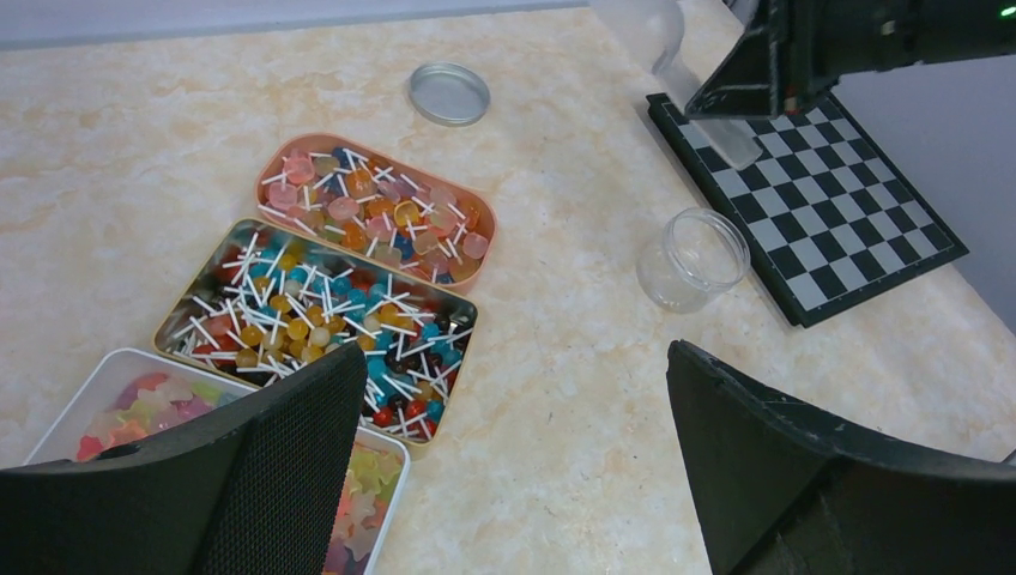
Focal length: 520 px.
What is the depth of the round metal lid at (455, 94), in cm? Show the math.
Physical size ≈ 8.7 cm
Edges: (409, 94), (489, 94)
Size in the image = 489 - 409 = 80 px
Depth = focal length · physical size / size in the image = 520 · 8.7 / 80 = 56.5 cm
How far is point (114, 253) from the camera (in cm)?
38.6
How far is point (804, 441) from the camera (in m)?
0.08
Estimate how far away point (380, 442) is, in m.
0.32
